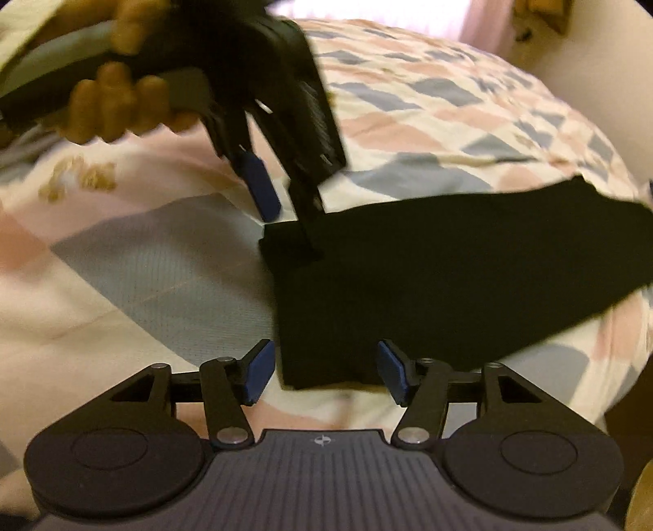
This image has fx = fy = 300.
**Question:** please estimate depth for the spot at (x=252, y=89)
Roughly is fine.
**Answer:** I'd say 14 centimeters.

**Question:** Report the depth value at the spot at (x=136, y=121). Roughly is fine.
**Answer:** Somewhere near 12 centimeters.

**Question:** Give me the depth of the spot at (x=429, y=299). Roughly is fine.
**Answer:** The depth is 25 centimeters.

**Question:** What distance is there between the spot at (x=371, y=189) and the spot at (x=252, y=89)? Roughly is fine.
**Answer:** Roughly 20 centimeters.

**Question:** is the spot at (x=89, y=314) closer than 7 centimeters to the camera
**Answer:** No

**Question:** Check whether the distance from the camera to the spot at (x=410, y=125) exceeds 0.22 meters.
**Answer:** Yes

